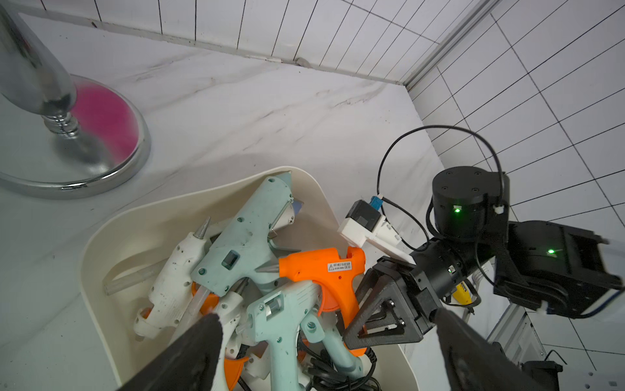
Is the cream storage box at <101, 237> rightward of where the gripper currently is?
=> No.
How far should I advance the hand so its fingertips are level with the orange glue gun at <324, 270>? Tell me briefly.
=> Still 108 millimetres.
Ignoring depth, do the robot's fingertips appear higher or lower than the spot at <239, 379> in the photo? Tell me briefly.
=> The robot's fingertips are higher in the photo.
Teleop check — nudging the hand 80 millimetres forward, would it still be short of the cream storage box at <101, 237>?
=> Yes.
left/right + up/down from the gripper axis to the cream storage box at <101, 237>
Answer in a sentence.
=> The gripper should go 197 millimetres to the left and 29 millimetres down.
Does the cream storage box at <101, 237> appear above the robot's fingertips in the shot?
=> Yes.
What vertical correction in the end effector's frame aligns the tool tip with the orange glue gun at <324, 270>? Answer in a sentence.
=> In the gripper frame, the vertical correction needed to align with the orange glue gun at <324, 270> is 79 millimetres down.
